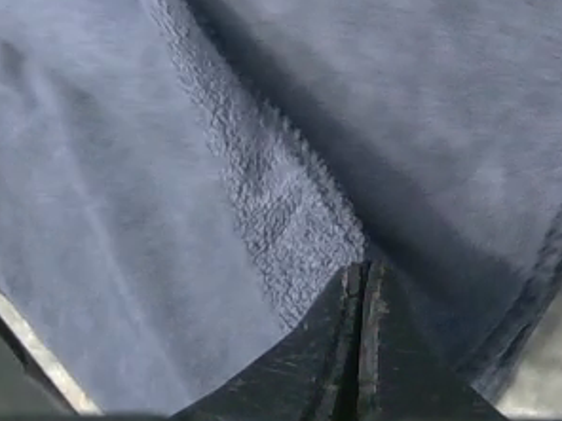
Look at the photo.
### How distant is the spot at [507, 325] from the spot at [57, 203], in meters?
0.210 m.

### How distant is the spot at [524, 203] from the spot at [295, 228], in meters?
0.070 m.

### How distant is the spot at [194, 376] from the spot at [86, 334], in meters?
0.075 m.

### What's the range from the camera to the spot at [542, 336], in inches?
6.6 in.

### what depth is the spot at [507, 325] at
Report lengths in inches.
6.5 in.

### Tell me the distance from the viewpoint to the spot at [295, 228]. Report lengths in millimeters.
205 mm.

